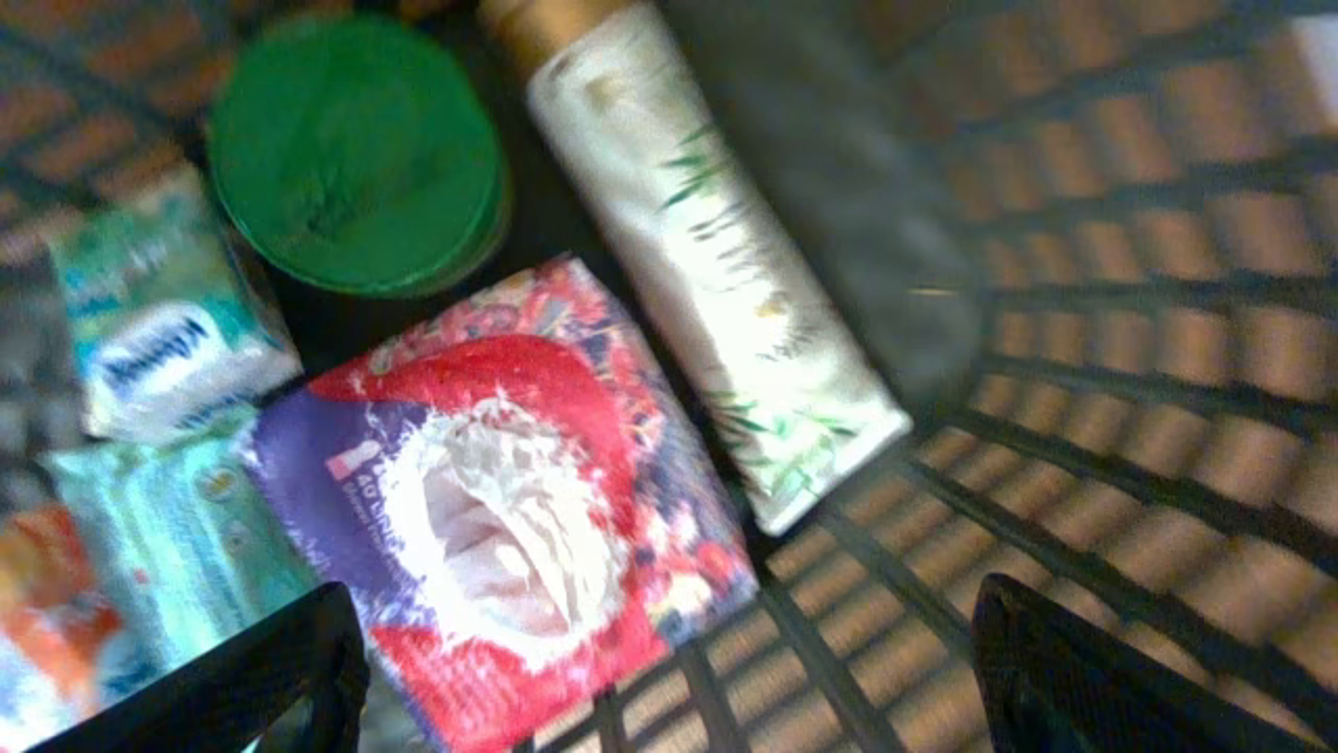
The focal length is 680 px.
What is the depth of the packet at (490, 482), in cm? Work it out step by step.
True span ≈ 12.8 cm
Opposite edges: (404, 333), (607, 685)
Apparent span = √((607 − 404)² + (685 − 333)²) = 406 px
Depth = focal length × true span / apparent span = 680 × 12.8 / 406 = 21.4 cm
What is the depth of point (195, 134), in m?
0.20
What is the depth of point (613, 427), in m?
0.21
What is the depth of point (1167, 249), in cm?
19.0
